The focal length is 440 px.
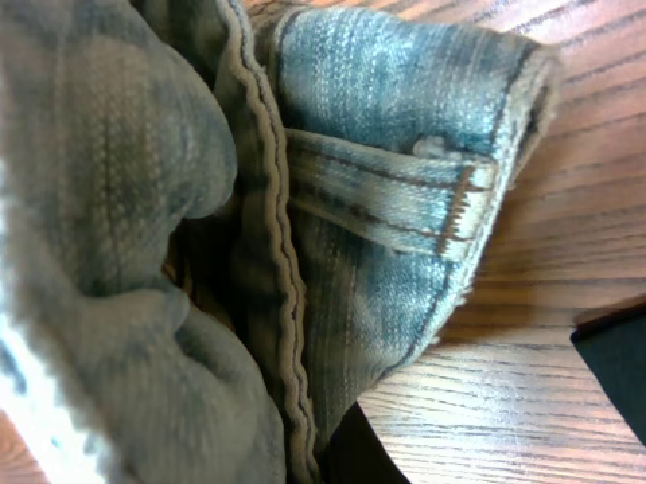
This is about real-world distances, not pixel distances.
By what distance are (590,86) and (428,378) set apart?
0.449 feet

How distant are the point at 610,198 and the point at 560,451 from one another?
0.111m

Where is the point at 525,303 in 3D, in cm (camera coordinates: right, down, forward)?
(8.1, 2.5, 18.3)

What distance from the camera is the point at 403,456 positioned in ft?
0.763

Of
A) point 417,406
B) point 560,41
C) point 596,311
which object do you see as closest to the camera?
point 560,41

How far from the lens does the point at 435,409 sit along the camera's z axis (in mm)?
216

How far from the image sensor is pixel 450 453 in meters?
0.220

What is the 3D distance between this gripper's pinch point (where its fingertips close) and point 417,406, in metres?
0.144

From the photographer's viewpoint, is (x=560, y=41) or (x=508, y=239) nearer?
(x=560, y=41)

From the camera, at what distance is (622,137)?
154 mm

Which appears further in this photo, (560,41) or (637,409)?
(637,409)

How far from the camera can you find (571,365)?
0.601ft

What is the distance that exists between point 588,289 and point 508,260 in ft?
0.097

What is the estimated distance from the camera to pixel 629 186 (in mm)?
157

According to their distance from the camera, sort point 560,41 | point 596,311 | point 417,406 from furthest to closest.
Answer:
point 417,406, point 596,311, point 560,41

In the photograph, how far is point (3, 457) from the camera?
19.24 inches

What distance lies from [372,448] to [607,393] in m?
0.157

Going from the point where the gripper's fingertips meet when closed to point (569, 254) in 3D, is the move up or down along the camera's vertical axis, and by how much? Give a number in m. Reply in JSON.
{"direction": "up", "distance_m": 0.030}

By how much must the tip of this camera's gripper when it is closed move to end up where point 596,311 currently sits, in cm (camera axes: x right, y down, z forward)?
(11.1, -0.8, 7.9)

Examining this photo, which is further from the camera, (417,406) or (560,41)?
(417,406)

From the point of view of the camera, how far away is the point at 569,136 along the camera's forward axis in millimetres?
160

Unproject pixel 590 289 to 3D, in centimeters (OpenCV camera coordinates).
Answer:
(10.0, 1.8, 17.2)

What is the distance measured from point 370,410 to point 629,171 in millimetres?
158

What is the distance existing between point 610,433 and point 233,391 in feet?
0.615

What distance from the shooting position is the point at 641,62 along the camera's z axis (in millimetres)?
146

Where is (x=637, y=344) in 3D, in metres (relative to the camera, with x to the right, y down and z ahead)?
(0.114, 0.037, 0.168)
